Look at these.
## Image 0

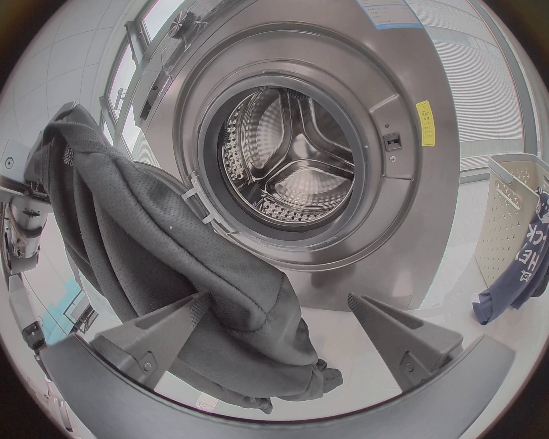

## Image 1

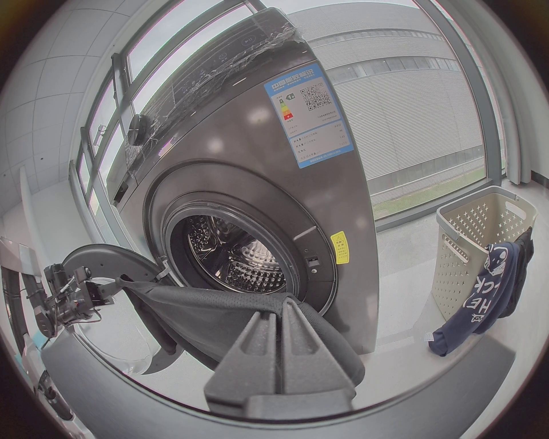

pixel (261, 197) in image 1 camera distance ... 0.204 m
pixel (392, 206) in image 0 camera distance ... 0.185 m
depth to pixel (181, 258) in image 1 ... 0.355 m
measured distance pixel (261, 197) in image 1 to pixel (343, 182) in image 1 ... 0.109 m
